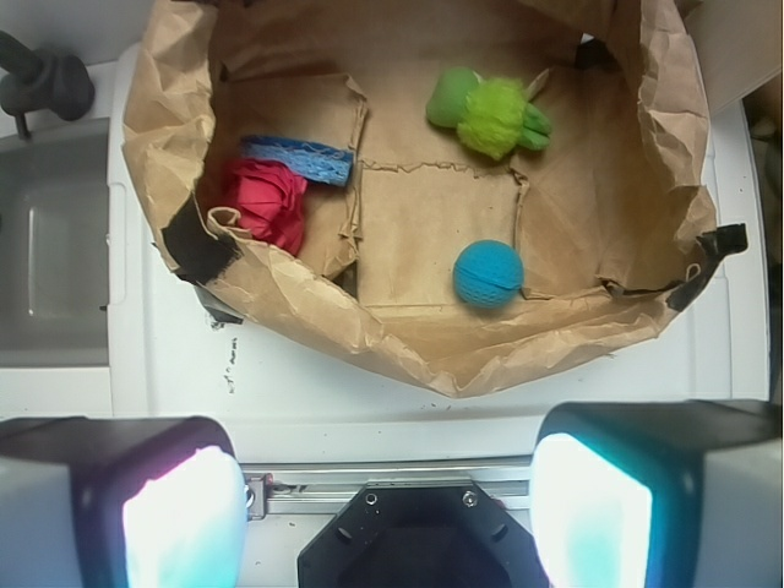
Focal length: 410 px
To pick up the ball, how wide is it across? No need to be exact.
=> Somewhere near 4cm.
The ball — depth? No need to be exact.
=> That's 22cm.
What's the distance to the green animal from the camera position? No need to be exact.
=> Somewhere near 22cm.
